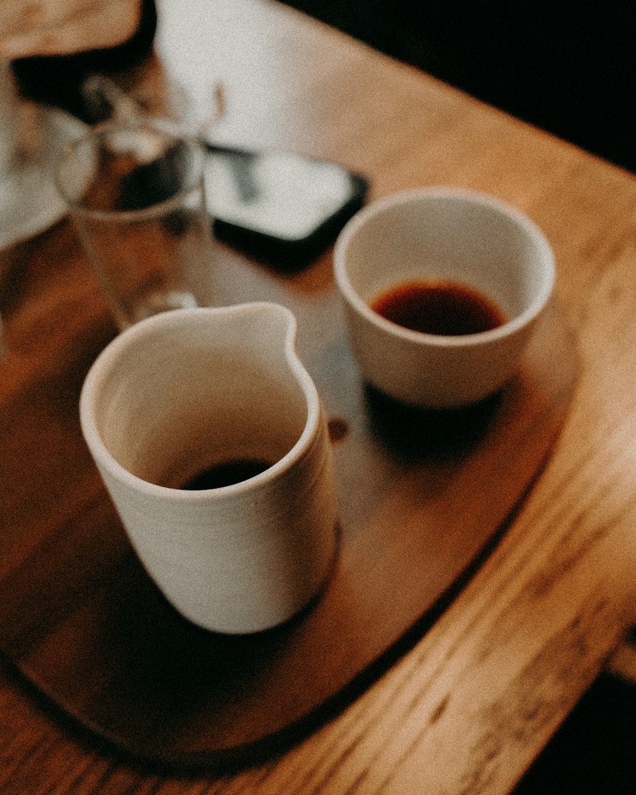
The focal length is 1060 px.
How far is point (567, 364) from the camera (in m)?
0.457
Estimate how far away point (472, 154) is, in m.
0.557
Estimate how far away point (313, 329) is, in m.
0.470
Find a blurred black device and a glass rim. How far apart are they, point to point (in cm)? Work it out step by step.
Blurred black device: pixel (280, 203), depth ≈ 50.7 cm
Glass rim: pixel (132, 126), depth ≈ 49.4 cm
Difference across the image ≈ 7.6 cm
Depth difference = 50.7 − 49.4 = 1.3 cm
Distance = √(difference across the image² + depth difference²) = √(7.6² + 1.3²) = 7.7 cm
